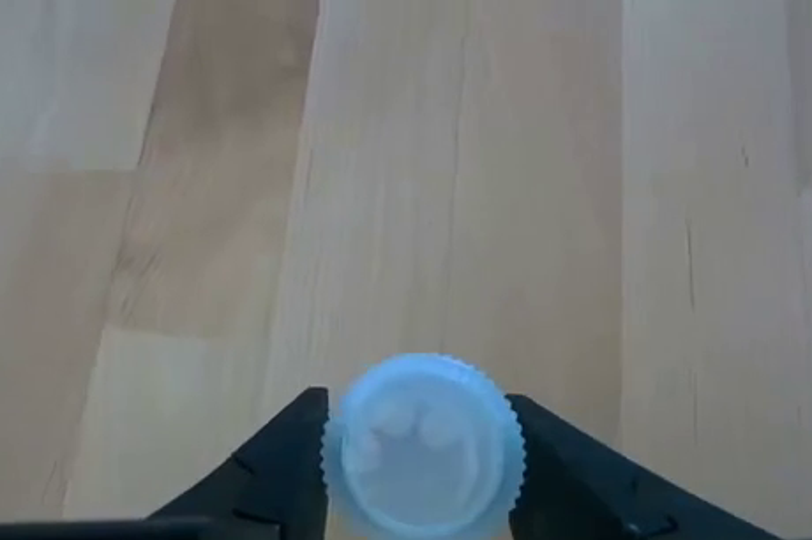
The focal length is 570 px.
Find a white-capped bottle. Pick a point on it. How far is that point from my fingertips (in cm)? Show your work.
Where the fingertips would meet: at (425, 422), depth ≈ 11.0 cm
White-capped bottle: at (421, 457), depth ≈ 9.0 cm
Forward = object depth - fingertip depth = 9.0 - 11.0 = -2.0 cm
Right of the fingertips ≈ -0.2 cm
Down from the fingertips ≈ 0.2 cm
Straight-line distance = √(forward² + right² + down²) = √((-2.0)² + (-0.2)² + 0.2²) = 2.0 cm
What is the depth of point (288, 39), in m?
0.18
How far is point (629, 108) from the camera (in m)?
0.17
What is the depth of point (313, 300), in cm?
15.8
